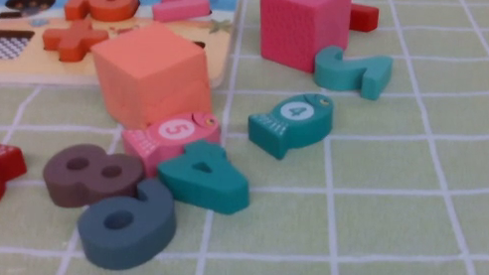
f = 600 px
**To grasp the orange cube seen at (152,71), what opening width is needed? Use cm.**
5.1 centimeters

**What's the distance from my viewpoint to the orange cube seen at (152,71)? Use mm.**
253 millimeters

